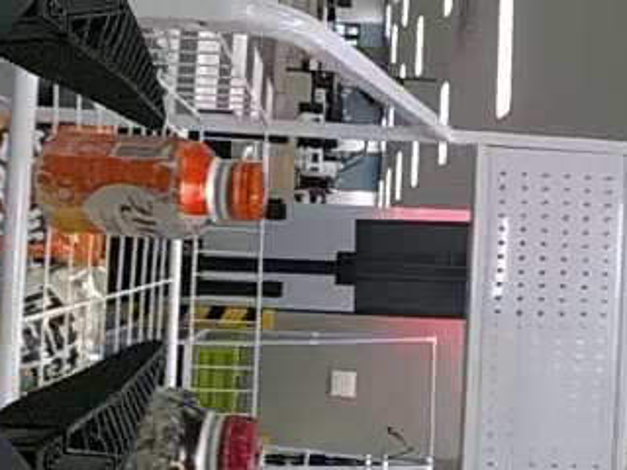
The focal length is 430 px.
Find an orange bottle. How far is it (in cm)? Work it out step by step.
Position in the image: (132, 187)
Edge pixels: (35, 182), (262, 191)
Size in pixels = √((262 − 35)² + (191 − 182)²) = 227 px
Physical size ≈ 13.3 cm
Distance from the camera = focal length × physical size / size in pixels = 430 × 13.3 / 227 = 25.2 cm
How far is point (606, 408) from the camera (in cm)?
48.7
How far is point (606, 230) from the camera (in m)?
0.488
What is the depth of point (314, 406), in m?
2.132
